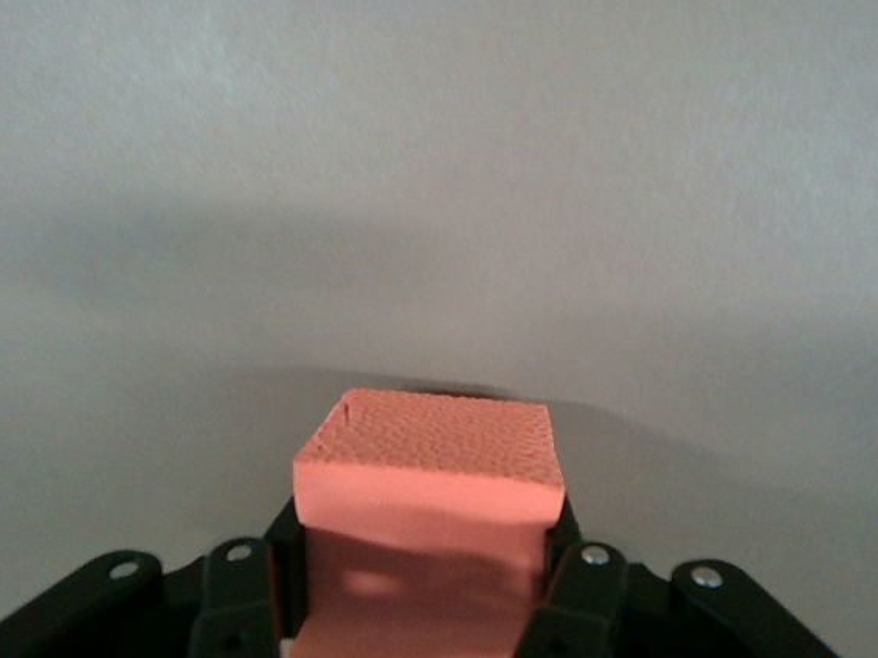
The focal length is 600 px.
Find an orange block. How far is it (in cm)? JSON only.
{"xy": [430, 494], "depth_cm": 12.2}
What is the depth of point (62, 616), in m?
0.095
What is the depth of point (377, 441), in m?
0.135
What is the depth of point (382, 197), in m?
0.199
